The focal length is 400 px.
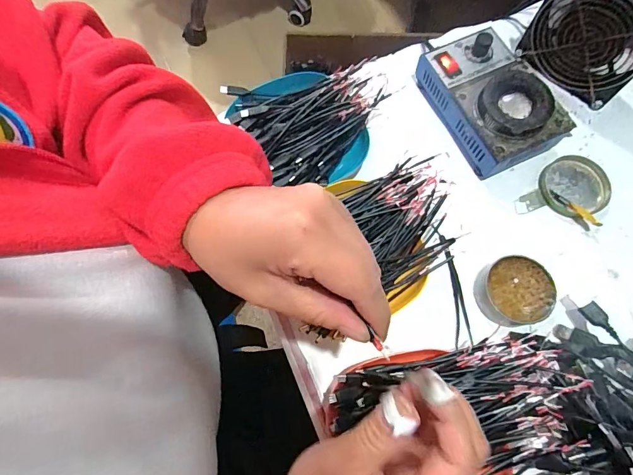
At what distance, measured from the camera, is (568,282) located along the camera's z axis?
0.394m

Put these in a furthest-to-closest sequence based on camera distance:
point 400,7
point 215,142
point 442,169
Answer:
point 400,7 > point 442,169 > point 215,142

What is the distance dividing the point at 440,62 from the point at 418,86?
0.043m

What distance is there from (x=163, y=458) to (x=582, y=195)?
0.441 meters

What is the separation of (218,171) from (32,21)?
15.8cm

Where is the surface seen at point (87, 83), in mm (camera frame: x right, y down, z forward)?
(-137, -92, 240)

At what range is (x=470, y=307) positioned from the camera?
1.269 feet

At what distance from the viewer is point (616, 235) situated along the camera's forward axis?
1.326ft

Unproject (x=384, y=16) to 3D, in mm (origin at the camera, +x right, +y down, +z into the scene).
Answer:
(188, -612, 1110)

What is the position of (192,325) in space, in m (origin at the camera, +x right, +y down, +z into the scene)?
(-0.098, 0.070, 0.319)

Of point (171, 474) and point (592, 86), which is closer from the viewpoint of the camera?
point (171, 474)

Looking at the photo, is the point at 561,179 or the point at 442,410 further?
the point at 561,179

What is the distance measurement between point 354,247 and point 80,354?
15.2 centimetres

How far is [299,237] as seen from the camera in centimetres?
17.9

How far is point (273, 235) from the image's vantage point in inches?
7.24

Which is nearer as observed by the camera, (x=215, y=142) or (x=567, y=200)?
(x=215, y=142)

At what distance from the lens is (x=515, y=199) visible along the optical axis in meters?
0.420

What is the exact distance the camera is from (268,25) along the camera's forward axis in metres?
1.167

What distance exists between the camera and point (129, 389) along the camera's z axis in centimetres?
23.2

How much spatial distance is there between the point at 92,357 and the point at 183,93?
179 millimetres

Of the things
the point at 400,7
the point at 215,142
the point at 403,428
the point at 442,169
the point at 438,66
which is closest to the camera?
the point at 403,428

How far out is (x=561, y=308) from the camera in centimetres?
38.3

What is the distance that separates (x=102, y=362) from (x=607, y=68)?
0.529m
